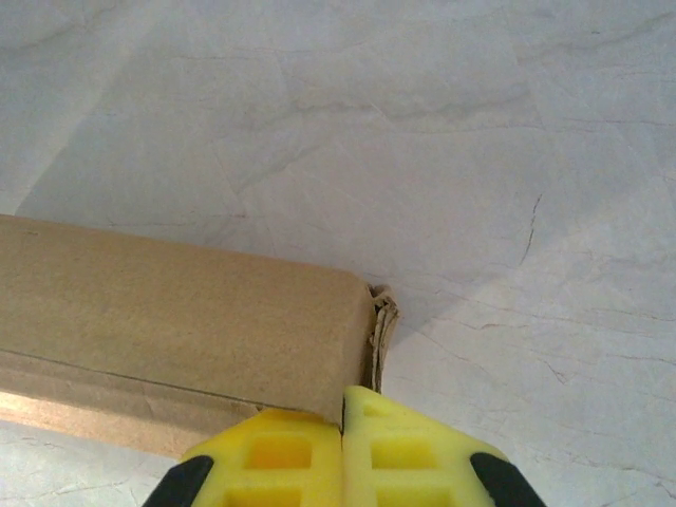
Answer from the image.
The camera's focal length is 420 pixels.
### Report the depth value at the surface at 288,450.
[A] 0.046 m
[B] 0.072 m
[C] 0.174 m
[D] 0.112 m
[B] 0.072 m

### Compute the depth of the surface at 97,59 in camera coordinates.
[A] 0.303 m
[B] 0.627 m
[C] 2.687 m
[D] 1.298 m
[A] 0.303 m

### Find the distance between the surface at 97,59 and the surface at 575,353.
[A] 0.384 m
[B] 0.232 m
[A] 0.384 m

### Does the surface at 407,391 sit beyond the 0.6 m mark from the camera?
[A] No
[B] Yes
[A] No

